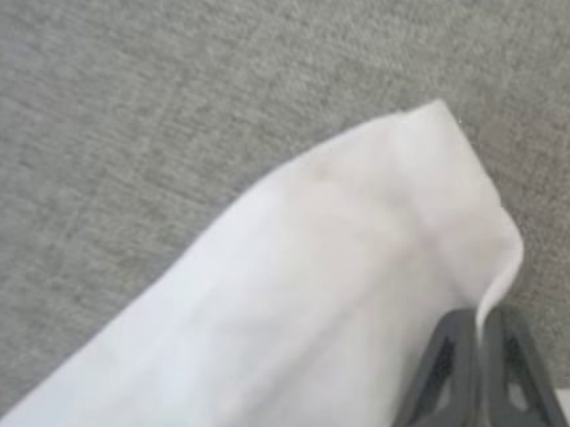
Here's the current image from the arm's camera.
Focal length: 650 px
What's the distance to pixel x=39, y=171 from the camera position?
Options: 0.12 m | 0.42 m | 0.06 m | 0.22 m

0.12 m

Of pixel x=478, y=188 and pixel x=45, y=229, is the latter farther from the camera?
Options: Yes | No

Yes

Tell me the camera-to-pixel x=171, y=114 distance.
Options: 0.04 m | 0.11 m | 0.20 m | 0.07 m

0.11 m

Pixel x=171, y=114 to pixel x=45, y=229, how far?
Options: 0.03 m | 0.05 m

0.03 m

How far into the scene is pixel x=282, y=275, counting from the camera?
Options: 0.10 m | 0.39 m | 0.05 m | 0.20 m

0.10 m

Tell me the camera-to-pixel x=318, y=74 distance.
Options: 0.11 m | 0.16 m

0.11 m

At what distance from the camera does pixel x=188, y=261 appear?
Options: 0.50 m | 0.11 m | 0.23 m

0.11 m

